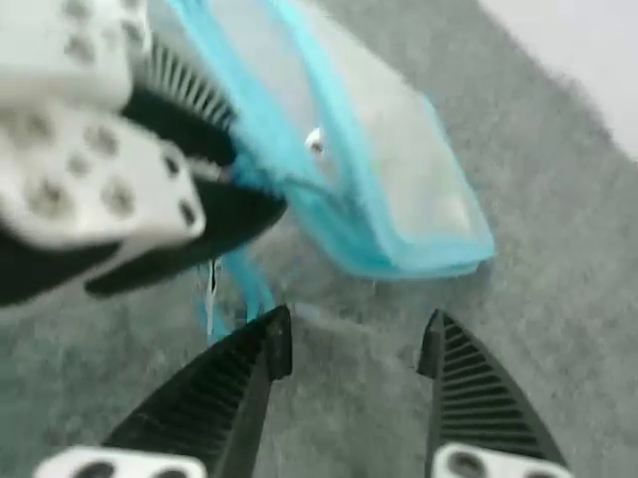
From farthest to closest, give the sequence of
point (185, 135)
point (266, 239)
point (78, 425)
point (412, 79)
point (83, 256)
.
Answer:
1. point (412, 79)
2. point (266, 239)
3. point (78, 425)
4. point (185, 135)
5. point (83, 256)

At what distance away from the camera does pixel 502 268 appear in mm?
278

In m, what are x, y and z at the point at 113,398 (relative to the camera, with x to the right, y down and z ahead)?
(-0.094, 0.070, 0.198)

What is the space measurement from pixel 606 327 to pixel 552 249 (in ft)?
0.19

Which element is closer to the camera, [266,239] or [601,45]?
[266,239]

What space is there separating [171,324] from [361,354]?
9.6 cm

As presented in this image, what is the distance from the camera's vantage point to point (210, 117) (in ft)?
0.40

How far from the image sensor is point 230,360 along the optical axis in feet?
0.35

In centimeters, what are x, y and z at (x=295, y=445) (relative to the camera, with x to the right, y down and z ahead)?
(-1.5, 9.6, 20.9)

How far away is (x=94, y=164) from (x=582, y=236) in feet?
1.03

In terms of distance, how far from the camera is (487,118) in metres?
0.33

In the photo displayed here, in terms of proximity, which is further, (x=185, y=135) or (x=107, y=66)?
(x=185, y=135)

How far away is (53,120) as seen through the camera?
0.07 m

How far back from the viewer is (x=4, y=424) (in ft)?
0.60

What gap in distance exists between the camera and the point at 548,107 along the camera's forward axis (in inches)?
13.74

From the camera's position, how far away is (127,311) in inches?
8.38

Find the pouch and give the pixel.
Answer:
(399, 179)

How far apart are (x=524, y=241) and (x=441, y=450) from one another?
24.2cm
